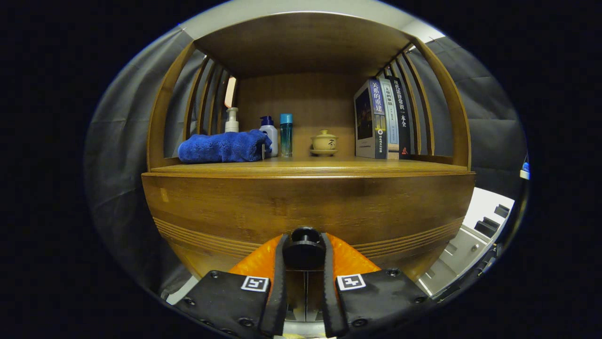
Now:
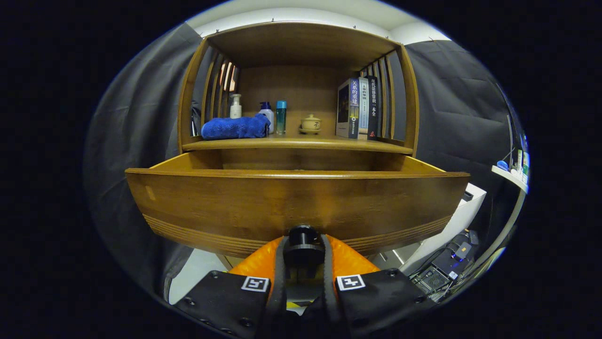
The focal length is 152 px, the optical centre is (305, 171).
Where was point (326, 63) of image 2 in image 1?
[336, 69]
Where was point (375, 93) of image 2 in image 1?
[401, 98]
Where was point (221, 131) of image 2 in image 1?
[199, 151]
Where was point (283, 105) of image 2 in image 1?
[288, 119]
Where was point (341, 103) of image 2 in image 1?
[361, 113]
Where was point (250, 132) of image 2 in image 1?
[236, 153]
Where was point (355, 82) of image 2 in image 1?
[376, 83]
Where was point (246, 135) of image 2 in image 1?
[231, 158]
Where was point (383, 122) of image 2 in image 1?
[417, 134]
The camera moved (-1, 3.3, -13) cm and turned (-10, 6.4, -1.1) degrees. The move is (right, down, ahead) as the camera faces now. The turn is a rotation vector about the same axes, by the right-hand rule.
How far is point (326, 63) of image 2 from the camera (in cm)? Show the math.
Match in image 1: (336, 69)
Lens distortion: too large to triangulate
Estimated depth ≈ 48.1 cm
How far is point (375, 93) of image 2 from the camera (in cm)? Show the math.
Match in image 1: (401, 98)
Lens distortion: too large to triangulate
Estimated depth ≈ 40.9 cm
